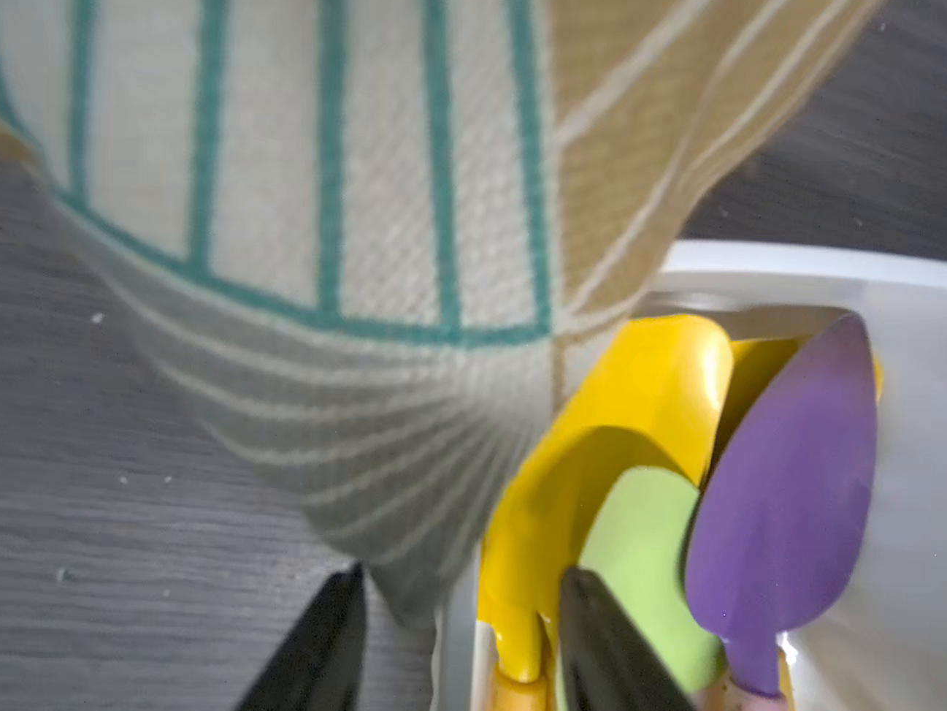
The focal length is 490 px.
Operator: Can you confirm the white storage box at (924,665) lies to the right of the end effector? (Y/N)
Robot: Y
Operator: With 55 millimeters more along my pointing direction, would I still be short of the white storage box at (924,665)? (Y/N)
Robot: N
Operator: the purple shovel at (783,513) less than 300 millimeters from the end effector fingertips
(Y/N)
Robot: Y
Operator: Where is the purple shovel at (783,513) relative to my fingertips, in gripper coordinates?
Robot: right by 101 millimeters / down by 25 millimeters / forward by 46 millimeters
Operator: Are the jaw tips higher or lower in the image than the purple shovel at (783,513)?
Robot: lower
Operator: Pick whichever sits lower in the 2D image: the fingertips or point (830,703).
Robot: point (830,703)
